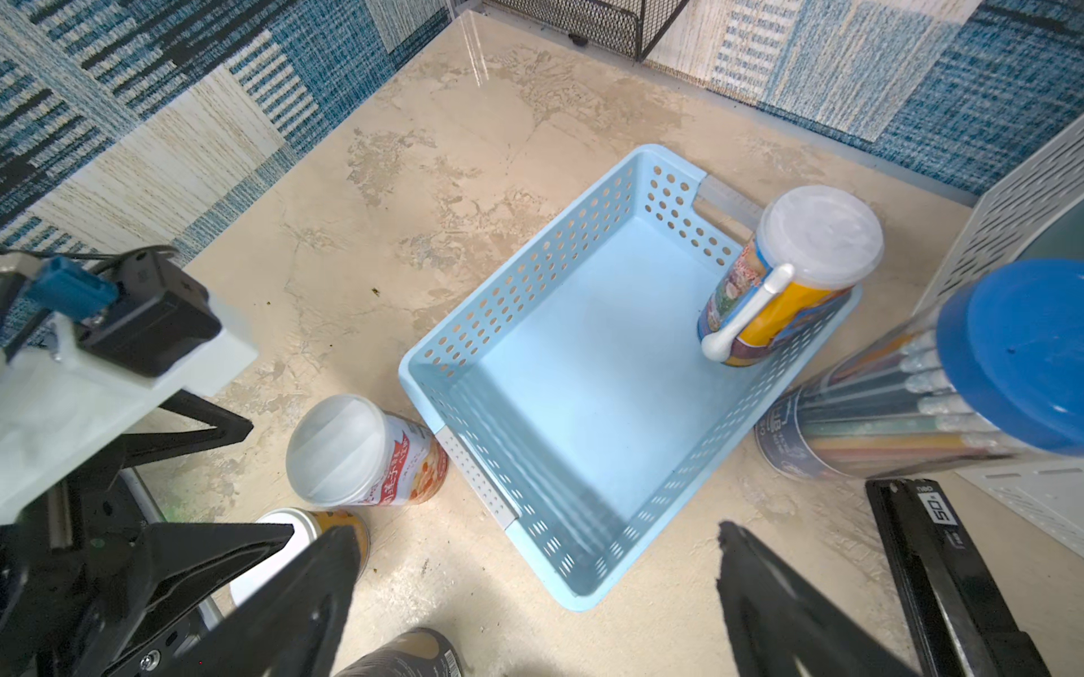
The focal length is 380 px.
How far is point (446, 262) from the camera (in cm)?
43.9
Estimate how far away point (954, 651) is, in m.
0.253
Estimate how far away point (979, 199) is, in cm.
37.8
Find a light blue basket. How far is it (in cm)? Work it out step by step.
Location: (593, 417)
Edge pixels: (484, 499), (719, 231)
Size in the image = sqrt((719 - 484)^2 + (499 - 231)^2) = 356 px
Physical size: about 29.7 cm
Depth = focal length * physical size / size in the image = 380 * 29.7 / 356 = 31.7 cm
